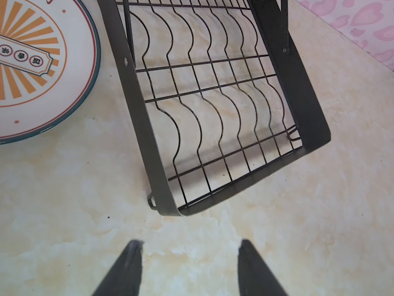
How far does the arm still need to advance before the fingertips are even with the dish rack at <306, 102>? Looks like 28.1 cm.
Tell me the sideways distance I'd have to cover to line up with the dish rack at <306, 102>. It comes to 19.2 cm to the right.
